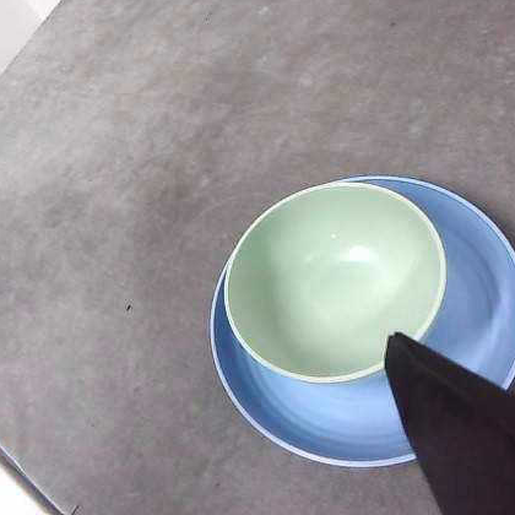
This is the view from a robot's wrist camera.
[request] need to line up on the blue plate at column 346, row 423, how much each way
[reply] right 100 millimetres / down 168 millimetres
